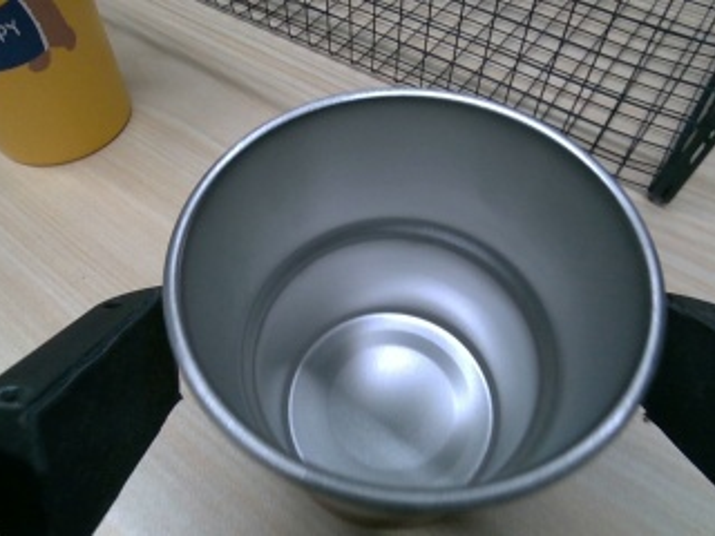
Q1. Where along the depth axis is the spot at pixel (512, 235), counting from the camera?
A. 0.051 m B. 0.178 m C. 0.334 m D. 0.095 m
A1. D. 0.095 m

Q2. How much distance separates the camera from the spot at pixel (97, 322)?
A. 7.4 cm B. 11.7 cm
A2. A. 7.4 cm

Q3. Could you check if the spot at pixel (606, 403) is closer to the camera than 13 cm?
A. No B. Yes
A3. B. Yes

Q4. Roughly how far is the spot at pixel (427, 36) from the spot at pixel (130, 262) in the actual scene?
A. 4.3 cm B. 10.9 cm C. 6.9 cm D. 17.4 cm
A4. D. 17.4 cm

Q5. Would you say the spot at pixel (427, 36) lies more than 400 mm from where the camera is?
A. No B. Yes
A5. A. No

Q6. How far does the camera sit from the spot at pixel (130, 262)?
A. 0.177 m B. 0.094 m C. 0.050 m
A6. A. 0.177 m

